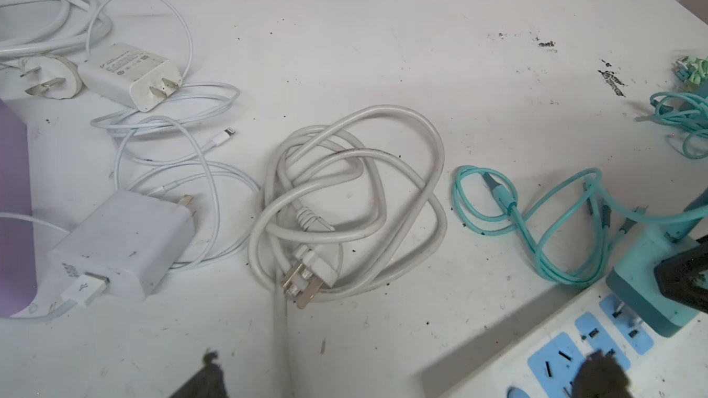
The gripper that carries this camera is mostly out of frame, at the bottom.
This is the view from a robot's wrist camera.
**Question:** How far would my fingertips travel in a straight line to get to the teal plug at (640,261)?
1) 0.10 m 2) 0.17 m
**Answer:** 2

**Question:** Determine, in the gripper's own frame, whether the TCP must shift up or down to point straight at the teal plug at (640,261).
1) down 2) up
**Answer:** 1

